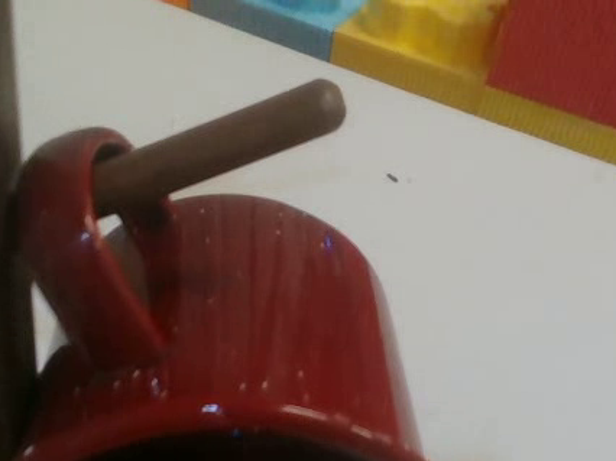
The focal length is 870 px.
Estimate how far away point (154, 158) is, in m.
0.160
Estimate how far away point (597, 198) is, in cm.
48.5
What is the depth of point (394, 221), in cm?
43.8
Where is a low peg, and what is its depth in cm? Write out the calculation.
Location: (217, 143)
Opposite edges: (94, 194), (343, 99)
Apparent size = √((343 - 94)² + (194 - 99)²) = 267 px
True size ≈ 4.8 cm
Depth = focal length · true size / apparent size = 870 · 4.8 / 267 = 15.6 cm
